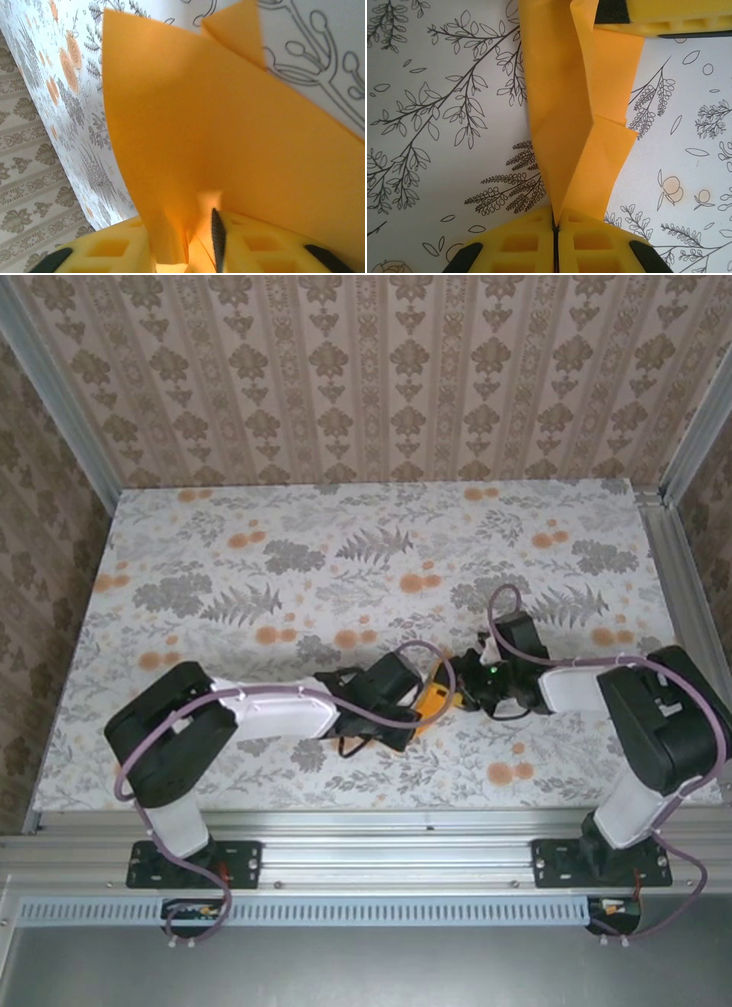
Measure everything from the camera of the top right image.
Only counting the approach direction, the bright orange thin paper sheet at x=566, y=114 is forward of the fingertip plane by 19mm.
I need to move sideways to line up with the bright orange thin paper sheet at x=566, y=114, and the move is 5mm right.
